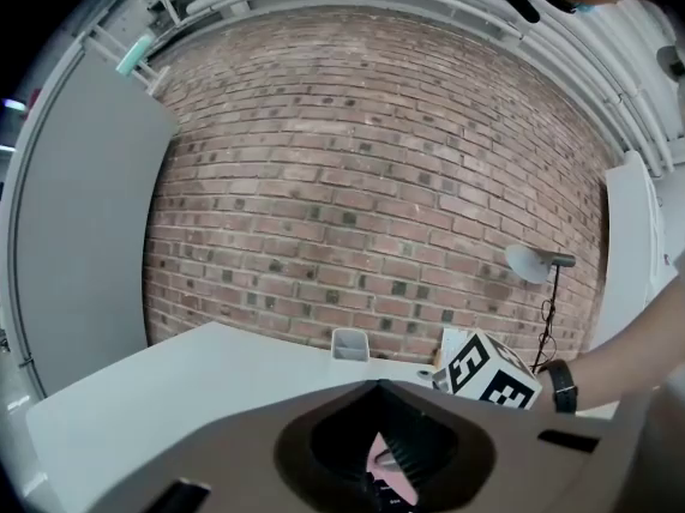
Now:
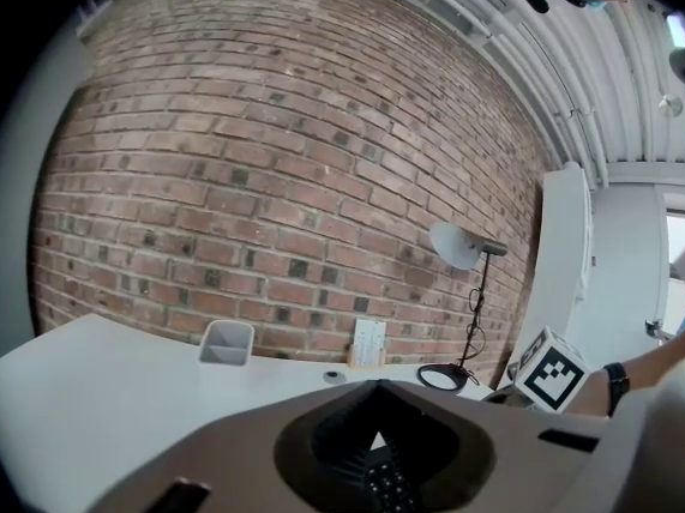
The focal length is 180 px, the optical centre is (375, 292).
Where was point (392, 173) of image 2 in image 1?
[469, 202]
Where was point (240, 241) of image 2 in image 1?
[354, 268]
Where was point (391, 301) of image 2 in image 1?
[472, 312]
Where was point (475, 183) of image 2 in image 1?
[541, 197]
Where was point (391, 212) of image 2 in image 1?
[471, 237]
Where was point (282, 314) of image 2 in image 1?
[385, 324]
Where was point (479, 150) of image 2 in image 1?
[540, 163]
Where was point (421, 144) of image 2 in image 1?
[489, 170]
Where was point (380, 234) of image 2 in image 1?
[463, 256]
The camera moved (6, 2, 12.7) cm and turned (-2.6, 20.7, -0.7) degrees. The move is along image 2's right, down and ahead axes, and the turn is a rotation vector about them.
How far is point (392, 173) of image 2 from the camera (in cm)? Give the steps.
Match in image 1: (469, 202)
Lens distortion: too large to triangulate
Estimated depth ≈ 46.1 cm
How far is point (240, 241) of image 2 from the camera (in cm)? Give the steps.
Match in image 1: (354, 268)
Lens distortion: too large to triangulate
Estimated depth ≈ 34.3 cm
